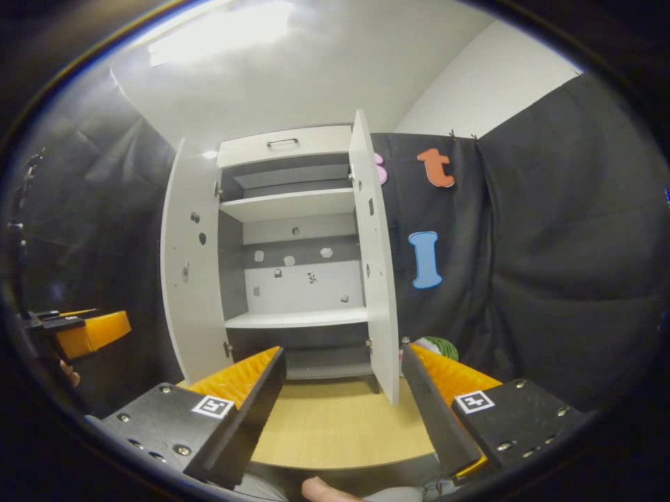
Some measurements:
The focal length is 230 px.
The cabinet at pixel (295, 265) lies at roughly 39.0 inches from the camera.
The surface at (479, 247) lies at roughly 40.0 inches from the camera.
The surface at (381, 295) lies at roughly 18.1 inches from the camera.
